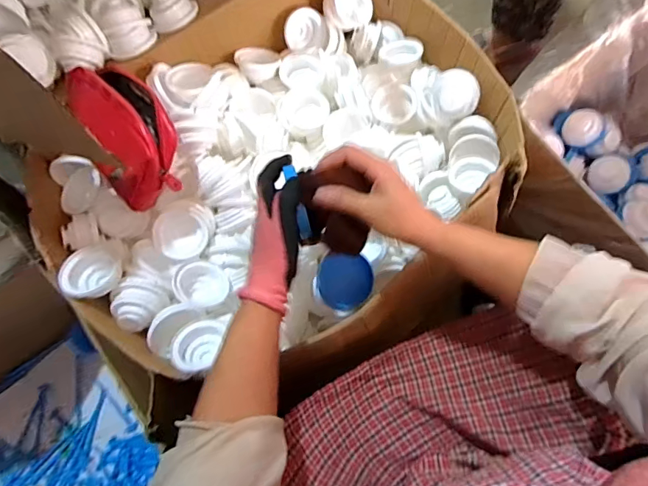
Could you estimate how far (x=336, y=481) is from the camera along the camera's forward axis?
1.641ft

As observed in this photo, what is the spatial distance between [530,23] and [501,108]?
43.6cm

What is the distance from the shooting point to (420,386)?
55.5 centimetres

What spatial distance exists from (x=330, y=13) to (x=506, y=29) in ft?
1.618

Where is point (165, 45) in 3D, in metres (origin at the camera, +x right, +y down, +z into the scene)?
(-0.246, -0.311, 0.708)

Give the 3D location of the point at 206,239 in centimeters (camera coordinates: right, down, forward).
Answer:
(-16.7, -0.6, 65.8)

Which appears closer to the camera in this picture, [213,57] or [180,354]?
[180,354]

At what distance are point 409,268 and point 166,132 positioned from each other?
36.1 centimetres

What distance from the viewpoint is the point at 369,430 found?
0.558 metres

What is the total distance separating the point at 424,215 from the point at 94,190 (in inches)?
20.03

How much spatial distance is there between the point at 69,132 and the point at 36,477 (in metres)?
0.630

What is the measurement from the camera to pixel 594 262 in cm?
38.6

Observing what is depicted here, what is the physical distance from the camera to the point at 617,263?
0.388 meters

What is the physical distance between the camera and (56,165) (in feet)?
2.244

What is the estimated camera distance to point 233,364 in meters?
0.426

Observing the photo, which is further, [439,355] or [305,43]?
[305,43]

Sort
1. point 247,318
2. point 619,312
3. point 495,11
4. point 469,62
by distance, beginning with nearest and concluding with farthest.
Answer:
point 619,312, point 247,318, point 469,62, point 495,11

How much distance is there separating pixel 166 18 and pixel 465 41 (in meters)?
0.455

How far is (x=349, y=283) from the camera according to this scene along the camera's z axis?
62.1 cm

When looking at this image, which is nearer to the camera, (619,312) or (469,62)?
(619,312)

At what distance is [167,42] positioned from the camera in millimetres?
706

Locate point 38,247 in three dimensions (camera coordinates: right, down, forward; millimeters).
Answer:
(-363, 5, 607)

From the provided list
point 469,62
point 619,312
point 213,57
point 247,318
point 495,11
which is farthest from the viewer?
point 495,11
